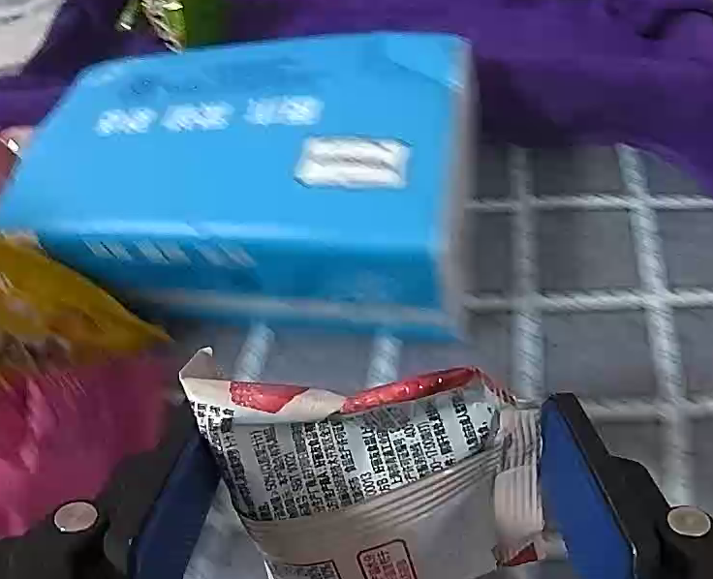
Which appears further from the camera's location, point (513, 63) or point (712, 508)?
point (513, 63)

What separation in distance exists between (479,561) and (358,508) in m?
0.033

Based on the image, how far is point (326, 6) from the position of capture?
0.960ft

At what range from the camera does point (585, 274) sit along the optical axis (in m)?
0.182

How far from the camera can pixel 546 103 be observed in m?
0.195

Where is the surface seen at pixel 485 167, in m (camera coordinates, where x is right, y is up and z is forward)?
(0.048, 0.045, 0.214)

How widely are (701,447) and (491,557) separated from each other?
74mm

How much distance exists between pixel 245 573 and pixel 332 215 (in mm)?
99

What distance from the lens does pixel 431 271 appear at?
141 mm

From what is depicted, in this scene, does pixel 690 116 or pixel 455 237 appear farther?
pixel 690 116

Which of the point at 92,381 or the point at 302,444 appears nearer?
the point at 302,444

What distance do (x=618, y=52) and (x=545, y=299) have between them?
12.6cm

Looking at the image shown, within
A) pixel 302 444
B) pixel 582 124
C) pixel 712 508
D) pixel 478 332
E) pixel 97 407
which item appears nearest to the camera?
pixel 302 444

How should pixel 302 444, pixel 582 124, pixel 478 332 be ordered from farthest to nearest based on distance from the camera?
pixel 582 124 → pixel 478 332 → pixel 302 444

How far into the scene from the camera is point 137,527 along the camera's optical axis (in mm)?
73

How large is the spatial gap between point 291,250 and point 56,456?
0.080 metres

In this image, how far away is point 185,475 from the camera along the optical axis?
0.088 m

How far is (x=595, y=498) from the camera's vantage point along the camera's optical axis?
0.270ft

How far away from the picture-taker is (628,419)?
153 mm

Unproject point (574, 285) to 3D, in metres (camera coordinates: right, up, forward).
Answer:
(0.069, 0.001, 0.180)

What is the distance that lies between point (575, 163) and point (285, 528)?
16.7 centimetres

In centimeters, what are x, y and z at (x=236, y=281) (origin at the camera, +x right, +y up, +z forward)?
(-3.3, 0.2, 16.6)

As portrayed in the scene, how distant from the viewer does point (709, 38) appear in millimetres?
179
